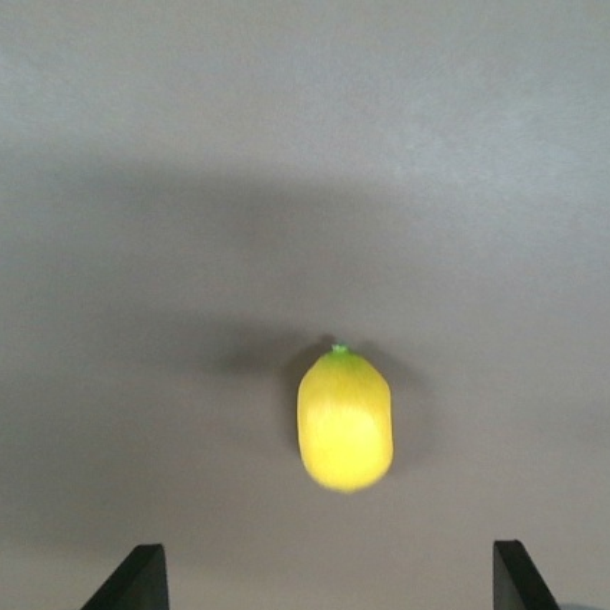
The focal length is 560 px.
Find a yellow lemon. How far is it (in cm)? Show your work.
Pixel: (343, 395)
Opposite edges: (341, 344), (347, 491)
Span in the image = sqrt((347 - 341)^2 + (491 - 344)^2) = 147 px
Real span: about 8.6 cm
Distance from the camera = focal length * real span / span in the image = 560 * 8.6 / 147 = 32.8 cm
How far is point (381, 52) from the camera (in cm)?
30.8
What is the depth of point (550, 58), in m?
0.307
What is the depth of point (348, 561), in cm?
40.3
